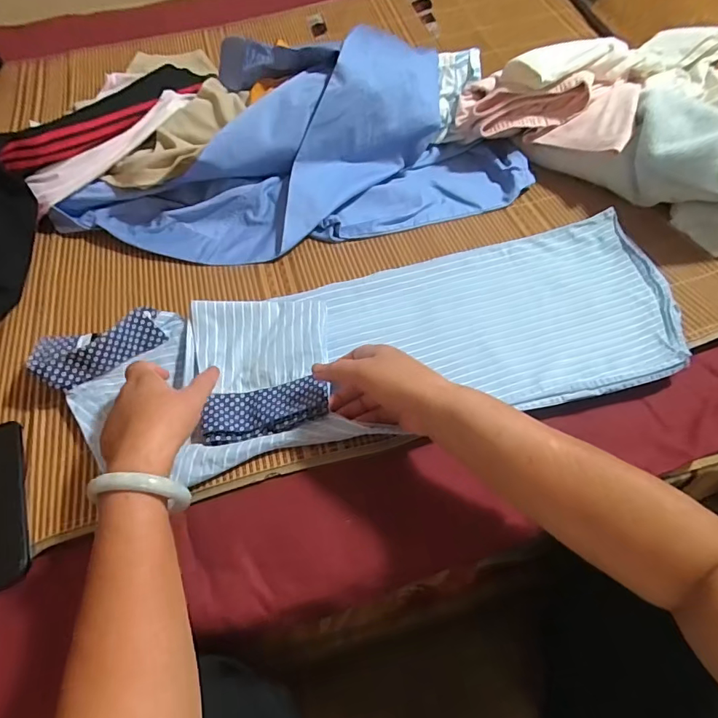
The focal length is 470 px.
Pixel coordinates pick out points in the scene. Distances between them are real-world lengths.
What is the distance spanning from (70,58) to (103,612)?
1.075 m

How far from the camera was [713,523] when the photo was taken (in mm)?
317

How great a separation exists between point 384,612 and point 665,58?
3.054 feet

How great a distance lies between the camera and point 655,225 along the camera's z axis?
0.630 meters

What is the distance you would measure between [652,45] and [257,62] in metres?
0.658

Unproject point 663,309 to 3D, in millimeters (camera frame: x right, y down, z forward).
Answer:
(341, -55, 533)

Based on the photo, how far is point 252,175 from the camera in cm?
64.2

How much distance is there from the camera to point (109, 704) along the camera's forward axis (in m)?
0.287

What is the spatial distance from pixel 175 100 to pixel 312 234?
32.1cm

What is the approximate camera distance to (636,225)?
0.641 meters

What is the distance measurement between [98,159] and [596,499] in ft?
2.444

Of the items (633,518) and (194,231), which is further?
(194,231)

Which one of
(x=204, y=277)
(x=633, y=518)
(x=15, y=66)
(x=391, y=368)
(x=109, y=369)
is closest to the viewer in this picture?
(x=633, y=518)

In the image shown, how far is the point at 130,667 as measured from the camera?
0.301 m

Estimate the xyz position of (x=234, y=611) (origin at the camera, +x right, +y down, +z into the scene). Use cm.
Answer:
(-10.5, 21.3, 40.0)

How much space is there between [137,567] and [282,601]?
0.133m

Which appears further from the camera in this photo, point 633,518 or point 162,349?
point 162,349

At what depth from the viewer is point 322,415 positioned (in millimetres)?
451

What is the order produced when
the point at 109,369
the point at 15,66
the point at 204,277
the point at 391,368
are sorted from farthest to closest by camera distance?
1. the point at 15,66
2. the point at 204,277
3. the point at 109,369
4. the point at 391,368

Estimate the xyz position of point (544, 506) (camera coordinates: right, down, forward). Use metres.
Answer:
(0.139, 0.111, 0.356)

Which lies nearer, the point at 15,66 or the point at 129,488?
the point at 129,488

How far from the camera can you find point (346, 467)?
44.5 cm

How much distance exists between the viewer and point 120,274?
0.619m
